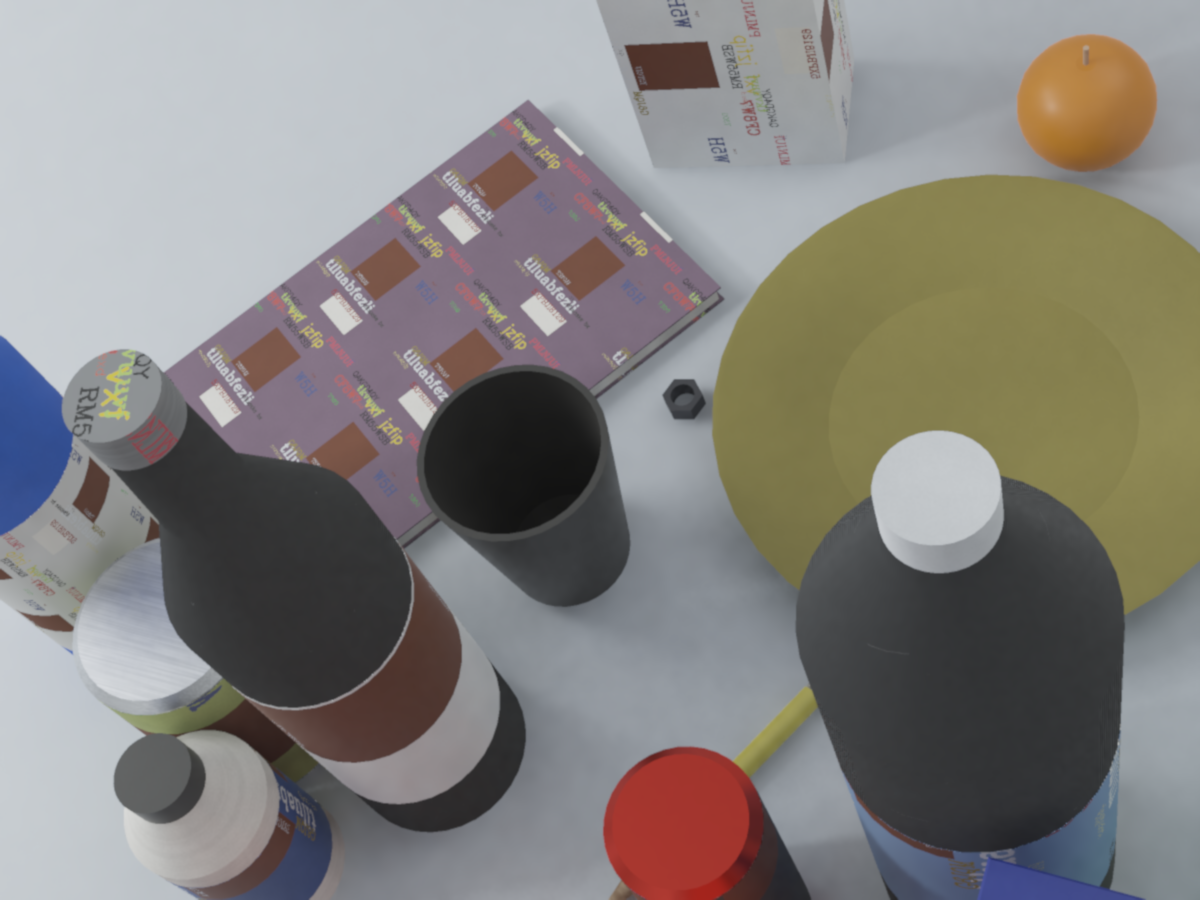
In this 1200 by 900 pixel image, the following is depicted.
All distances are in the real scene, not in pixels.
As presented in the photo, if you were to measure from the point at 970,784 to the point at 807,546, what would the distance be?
0.900 feet

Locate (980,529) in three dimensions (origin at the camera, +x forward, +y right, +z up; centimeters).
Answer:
(42.5, 8.8, -1.8)

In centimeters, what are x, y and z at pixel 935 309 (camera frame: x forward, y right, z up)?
(80.9, 14.8, 6.2)

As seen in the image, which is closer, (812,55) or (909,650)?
(909,650)

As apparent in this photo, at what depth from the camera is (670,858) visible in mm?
588

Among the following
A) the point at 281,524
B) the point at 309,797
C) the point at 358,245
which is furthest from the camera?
the point at 358,245

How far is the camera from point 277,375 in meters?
0.867

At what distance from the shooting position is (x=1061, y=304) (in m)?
0.796

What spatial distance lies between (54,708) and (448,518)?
0.233 meters

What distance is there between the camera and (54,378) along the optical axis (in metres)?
0.912

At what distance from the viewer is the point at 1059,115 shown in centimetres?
79.1

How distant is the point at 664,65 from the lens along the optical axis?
815 mm

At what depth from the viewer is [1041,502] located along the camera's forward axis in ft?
1.598

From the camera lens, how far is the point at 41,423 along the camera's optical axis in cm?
67.9

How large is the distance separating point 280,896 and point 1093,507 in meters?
0.361

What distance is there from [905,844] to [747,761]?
0.552 feet

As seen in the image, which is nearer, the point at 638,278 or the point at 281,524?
the point at 281,524
